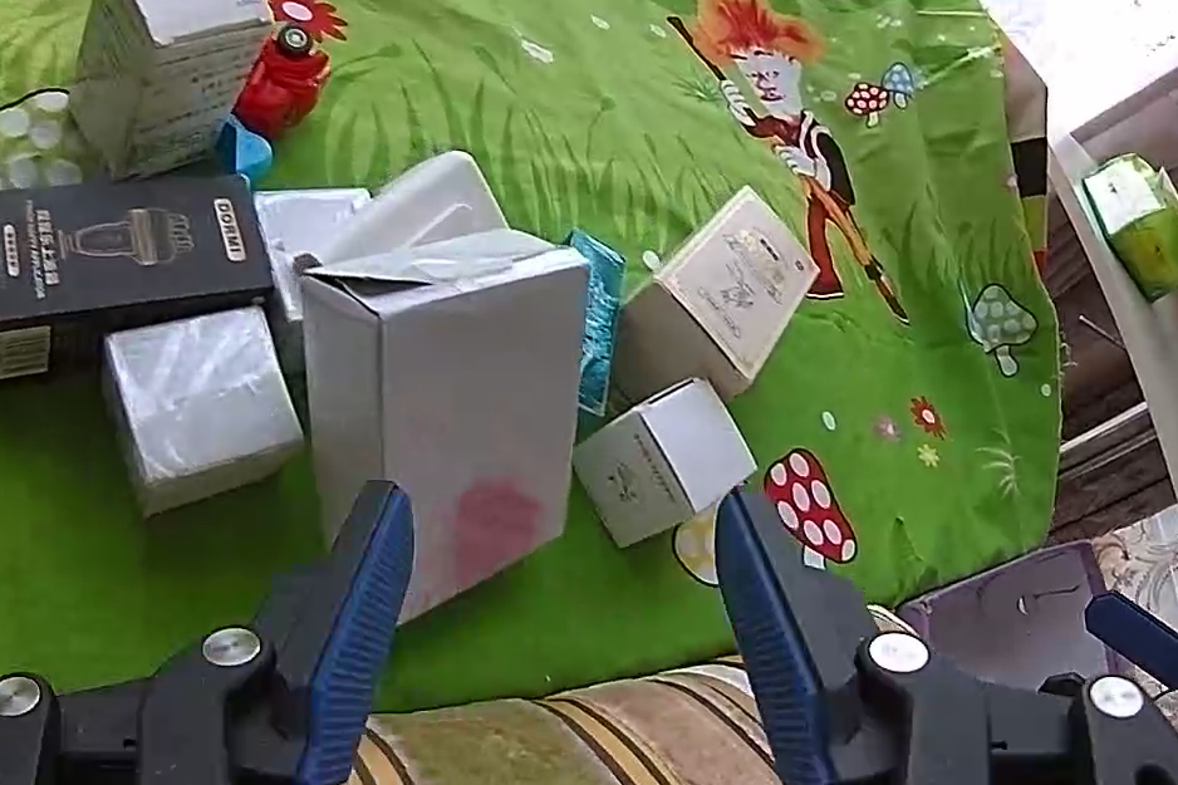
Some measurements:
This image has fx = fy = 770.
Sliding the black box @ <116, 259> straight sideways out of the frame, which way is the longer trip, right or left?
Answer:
right
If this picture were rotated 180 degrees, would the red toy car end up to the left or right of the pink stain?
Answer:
right
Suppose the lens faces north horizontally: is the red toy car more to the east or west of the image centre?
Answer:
west
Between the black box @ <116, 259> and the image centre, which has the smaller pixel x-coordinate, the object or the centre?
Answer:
the object
